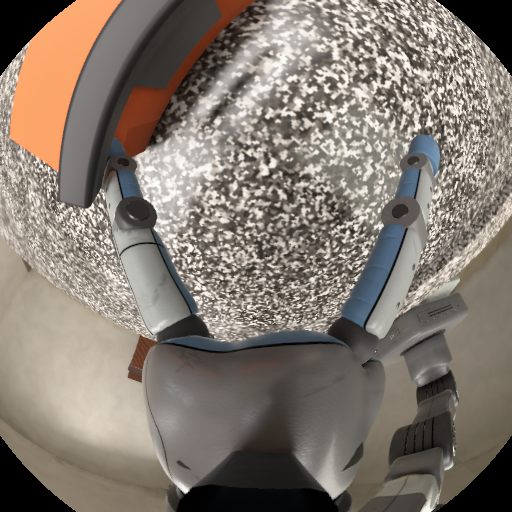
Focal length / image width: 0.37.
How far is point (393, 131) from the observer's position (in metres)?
0.106

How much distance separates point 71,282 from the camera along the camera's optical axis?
0.876 ft

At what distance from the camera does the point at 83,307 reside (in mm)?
2483

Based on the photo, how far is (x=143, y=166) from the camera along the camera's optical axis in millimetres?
135

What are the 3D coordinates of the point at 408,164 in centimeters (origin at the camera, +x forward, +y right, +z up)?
(5.1, 6.0, 3.6)

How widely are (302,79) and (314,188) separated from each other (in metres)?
0.093

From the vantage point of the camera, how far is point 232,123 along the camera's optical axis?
11.6 centimetres

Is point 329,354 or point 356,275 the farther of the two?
point 356,275

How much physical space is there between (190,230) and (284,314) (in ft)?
0.642

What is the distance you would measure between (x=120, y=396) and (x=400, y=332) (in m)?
3.937

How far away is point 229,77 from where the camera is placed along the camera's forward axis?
90 mm

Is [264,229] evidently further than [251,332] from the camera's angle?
No

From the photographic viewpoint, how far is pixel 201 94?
0.098 meters

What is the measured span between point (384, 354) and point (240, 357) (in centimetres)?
53.3

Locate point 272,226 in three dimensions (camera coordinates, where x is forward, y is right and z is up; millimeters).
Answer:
(179, 16, 28)

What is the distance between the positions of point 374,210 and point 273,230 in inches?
4.22

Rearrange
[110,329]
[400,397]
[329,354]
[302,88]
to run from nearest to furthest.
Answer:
[329,354] < [302,88] < [400,397] < [110,329]

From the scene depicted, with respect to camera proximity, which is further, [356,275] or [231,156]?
[356,275]

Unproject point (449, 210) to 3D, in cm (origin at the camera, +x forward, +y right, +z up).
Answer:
(14.6, 25.1, 5.9)

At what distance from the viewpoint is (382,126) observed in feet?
0.345

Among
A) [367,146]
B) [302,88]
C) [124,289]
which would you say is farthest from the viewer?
[124,289]

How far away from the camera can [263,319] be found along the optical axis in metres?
0.301

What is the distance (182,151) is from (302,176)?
4.00 inches
